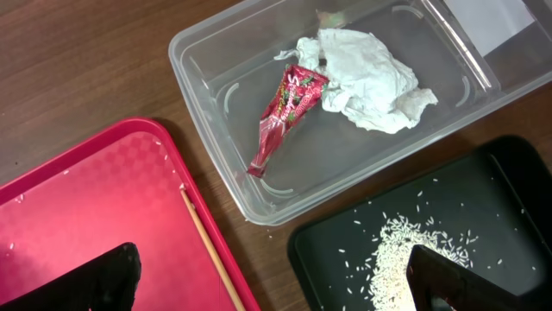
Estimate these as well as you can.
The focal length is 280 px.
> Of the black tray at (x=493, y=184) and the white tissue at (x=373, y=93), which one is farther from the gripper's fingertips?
The black tray
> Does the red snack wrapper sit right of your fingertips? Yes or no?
Yes
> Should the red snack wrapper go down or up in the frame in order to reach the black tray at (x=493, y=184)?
Down
